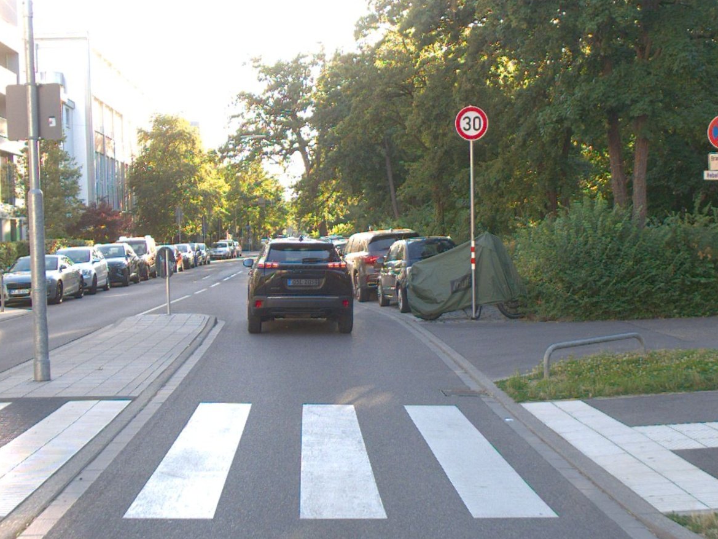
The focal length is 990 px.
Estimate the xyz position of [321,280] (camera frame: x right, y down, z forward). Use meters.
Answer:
(-0.60, 0.16, 15.84)

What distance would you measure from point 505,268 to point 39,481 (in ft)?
42.5

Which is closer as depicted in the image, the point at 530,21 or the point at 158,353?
the point at 158,353

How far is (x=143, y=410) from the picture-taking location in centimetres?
919

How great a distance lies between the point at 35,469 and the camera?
680 centimetres

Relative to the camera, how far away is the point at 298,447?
25.2 ft

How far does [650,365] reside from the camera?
10.9 m

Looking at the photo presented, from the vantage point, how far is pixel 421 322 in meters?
18.4

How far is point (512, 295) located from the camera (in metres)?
18.3

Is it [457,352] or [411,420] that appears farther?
[457,352]

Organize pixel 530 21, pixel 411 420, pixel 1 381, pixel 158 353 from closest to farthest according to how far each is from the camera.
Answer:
pixel 411 420 → pixel 1 381 → pixel 158 353 → pixel 530 21

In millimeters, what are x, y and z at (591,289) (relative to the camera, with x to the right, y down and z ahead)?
(4039, 326, 17274)

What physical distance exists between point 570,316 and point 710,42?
19.2ft

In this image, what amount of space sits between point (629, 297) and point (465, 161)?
1430 cm

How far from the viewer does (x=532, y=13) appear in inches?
657

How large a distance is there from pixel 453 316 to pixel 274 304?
4.64 meters

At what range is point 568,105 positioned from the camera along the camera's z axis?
18183 millimetres

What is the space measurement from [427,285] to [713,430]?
35.8 ft

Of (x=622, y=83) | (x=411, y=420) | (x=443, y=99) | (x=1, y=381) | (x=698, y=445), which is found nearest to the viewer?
(x=698, y=445)

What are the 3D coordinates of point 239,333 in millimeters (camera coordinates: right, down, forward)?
(-2024, 1022, 16723)

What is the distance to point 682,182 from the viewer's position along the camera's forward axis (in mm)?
41475

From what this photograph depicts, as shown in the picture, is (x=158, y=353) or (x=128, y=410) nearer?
(x=128, y=410)

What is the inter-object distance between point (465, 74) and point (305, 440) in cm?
1811
